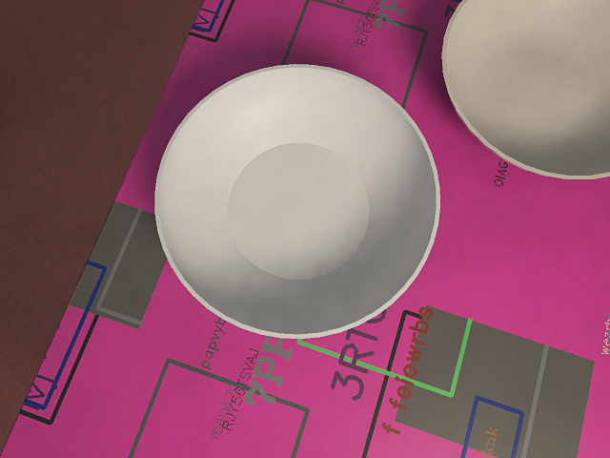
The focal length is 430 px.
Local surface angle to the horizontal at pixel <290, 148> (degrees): 1 degree
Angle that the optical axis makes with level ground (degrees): 77 degrees
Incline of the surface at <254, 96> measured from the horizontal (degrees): 55 degrees
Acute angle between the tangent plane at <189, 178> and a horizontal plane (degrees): 46 degrees
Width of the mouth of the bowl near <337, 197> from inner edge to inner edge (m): 0.186 meters
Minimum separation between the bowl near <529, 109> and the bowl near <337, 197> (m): 0.036 meters
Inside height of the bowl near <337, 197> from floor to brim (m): 0.043 meters
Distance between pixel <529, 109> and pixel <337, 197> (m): 0.173 meters
